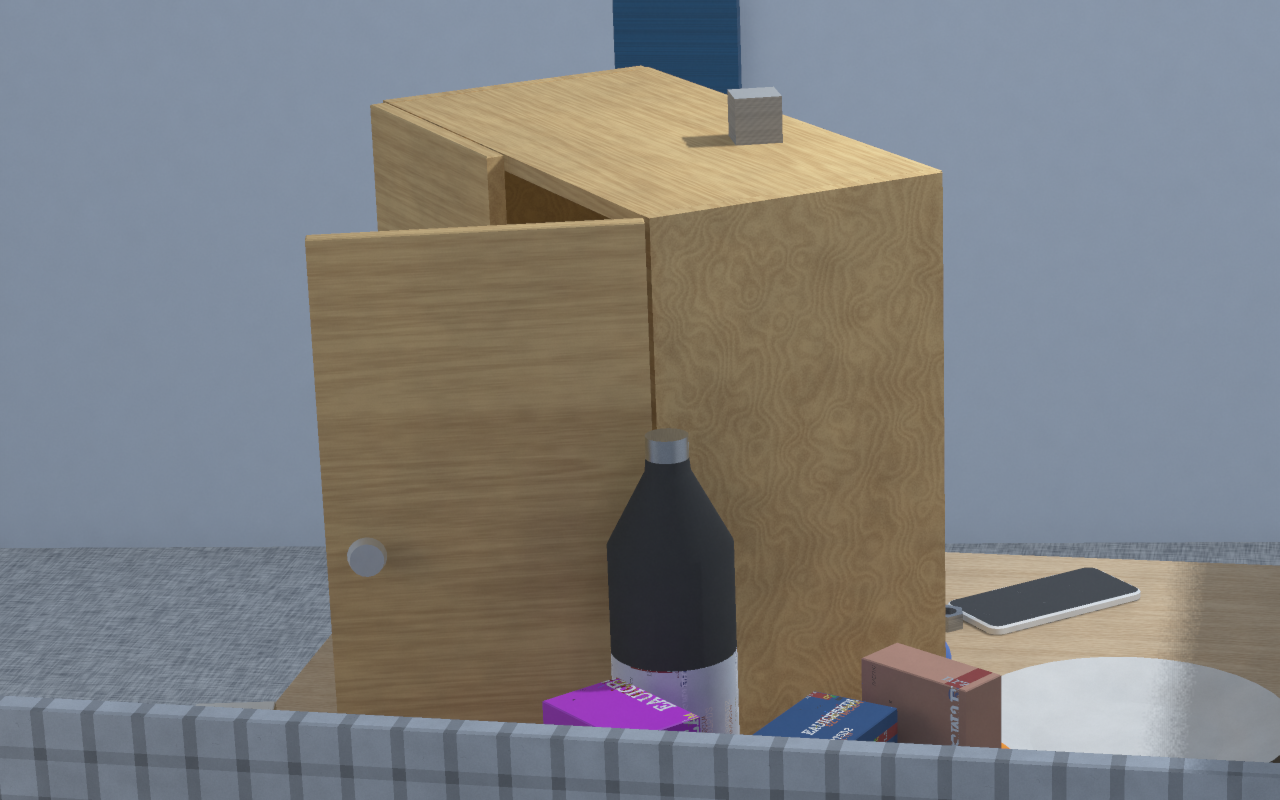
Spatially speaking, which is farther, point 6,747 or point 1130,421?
point 1130,421

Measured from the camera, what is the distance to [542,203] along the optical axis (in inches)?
104.26

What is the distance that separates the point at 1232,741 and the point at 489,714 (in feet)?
1.86

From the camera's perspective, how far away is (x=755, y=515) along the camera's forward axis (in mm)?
2262

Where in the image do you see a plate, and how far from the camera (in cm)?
[1139,710], 243.8 cm

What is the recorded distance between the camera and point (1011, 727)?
7.888ft

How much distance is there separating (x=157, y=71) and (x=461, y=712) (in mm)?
3065

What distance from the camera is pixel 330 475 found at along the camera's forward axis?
219.0 centimetres

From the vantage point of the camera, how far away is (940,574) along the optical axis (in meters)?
2.35

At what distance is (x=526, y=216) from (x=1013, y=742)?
62.1 centimetres

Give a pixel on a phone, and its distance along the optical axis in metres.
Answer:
[1045,600], 2.658 metres

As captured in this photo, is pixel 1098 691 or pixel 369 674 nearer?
pixel 369 674

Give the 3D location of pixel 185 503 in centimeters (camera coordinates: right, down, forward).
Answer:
(-77.6, 17.7, 536.8)

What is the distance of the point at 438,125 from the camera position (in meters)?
2.48

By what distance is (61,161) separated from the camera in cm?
520.3

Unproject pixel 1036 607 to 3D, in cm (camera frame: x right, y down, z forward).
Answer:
(33.3, 17.4, 264.3)

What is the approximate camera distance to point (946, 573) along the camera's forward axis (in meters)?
2.75

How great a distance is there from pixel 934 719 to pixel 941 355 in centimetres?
32.8
